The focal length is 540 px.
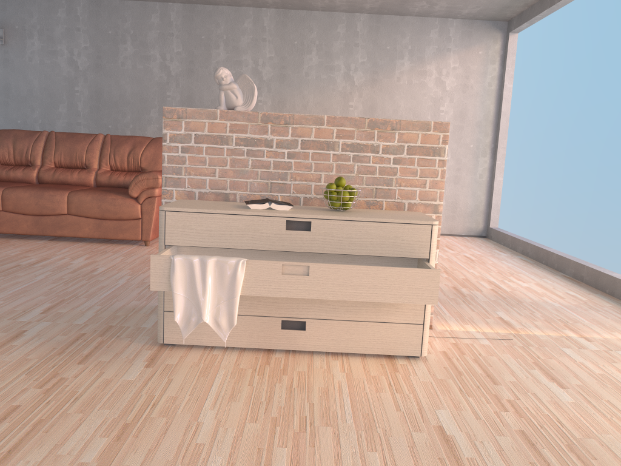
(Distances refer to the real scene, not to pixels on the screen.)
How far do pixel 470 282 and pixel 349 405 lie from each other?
7.61 feet

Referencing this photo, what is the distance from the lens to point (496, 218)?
6.30 metres

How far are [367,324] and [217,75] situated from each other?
1.42 meters

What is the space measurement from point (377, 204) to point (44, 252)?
2.85m

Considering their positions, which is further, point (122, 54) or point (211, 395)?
point (122, 54)

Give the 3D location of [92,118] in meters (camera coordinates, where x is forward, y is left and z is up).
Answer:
(6.22, 2.52, 1.33)

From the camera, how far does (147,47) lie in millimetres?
6107

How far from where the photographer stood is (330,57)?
6125 millimetres

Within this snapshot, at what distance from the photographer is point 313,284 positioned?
6.81 feet

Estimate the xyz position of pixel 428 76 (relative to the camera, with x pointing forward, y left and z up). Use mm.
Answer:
(6158, -1351, 1795)

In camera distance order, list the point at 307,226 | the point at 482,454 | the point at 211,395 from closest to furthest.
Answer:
the point at 482,454, the point at 211,395, the point at 307,226

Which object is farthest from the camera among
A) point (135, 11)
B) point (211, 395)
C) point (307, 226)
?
point (135, 11)

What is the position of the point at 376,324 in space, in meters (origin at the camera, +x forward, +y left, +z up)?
(2.32, -0.28, -0.40)

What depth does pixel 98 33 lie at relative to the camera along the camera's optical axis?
20.0 ft

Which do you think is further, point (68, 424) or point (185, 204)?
point (185, 204)

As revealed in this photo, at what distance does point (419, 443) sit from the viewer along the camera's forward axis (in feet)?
5.42

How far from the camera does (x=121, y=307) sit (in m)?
2.87

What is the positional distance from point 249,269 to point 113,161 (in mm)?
3709

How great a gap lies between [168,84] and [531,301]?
460cm

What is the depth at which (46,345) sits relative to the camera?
2.29m

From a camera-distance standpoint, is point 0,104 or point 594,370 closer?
point 594,370

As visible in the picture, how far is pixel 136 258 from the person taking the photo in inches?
164

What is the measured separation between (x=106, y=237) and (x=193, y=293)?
2914 millimetres
